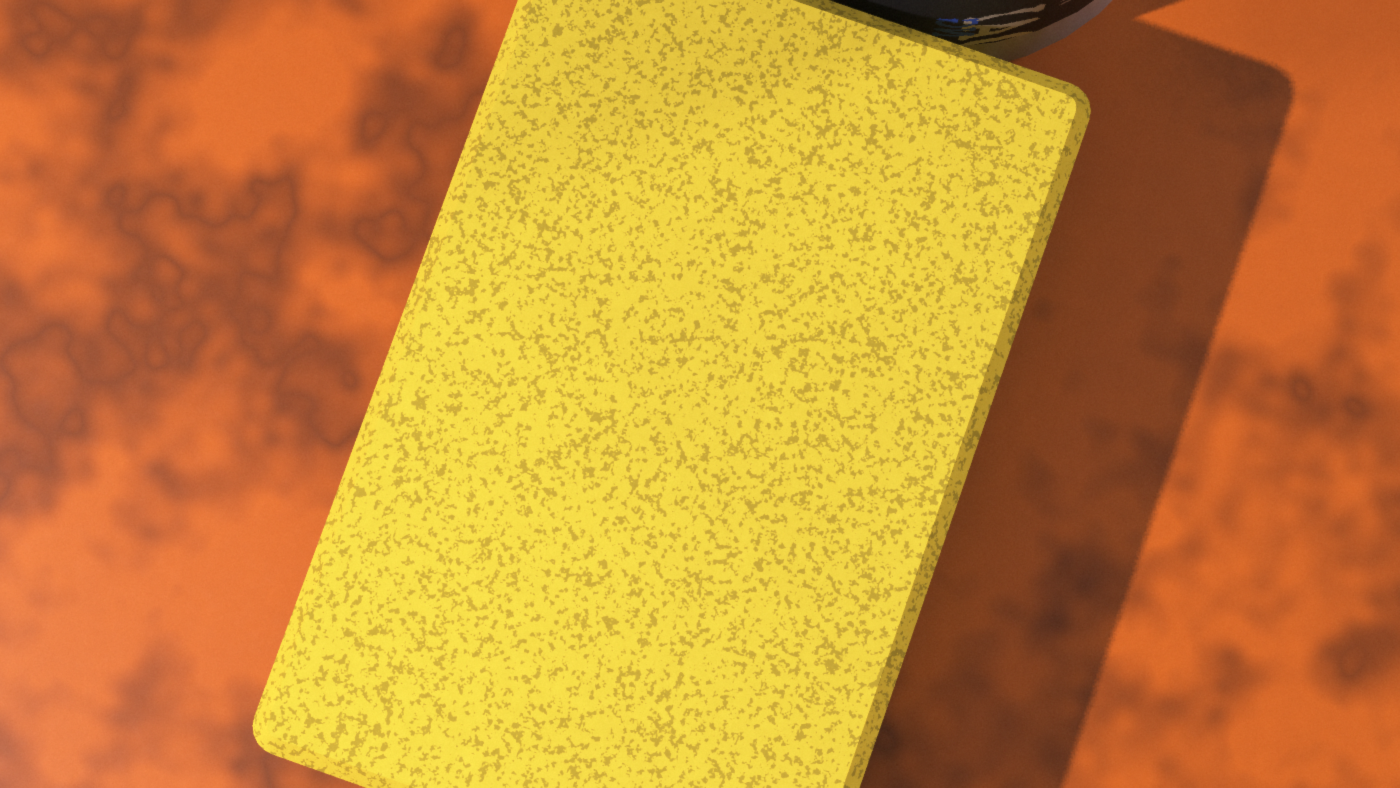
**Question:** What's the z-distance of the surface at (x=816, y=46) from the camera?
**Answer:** About 440 mm.

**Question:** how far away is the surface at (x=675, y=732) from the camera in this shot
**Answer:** About 429 mm.

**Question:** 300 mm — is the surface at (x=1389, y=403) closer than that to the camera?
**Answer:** No.

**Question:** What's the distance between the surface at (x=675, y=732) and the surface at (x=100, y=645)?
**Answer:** About 87 mm.

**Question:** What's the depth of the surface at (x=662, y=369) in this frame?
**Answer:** About 435 mm.

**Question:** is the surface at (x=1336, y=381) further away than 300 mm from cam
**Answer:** Yes.

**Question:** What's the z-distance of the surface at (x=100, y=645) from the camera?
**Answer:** About 469 mm.

